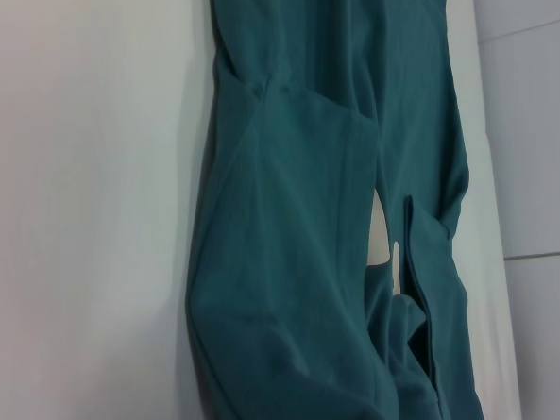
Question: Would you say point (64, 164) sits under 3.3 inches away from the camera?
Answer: No

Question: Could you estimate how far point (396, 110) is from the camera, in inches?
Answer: 17.9

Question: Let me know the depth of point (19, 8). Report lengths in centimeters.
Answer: 15.1

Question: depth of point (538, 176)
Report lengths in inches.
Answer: 36.1

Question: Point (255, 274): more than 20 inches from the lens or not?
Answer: No

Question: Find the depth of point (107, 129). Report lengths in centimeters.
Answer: 17.2

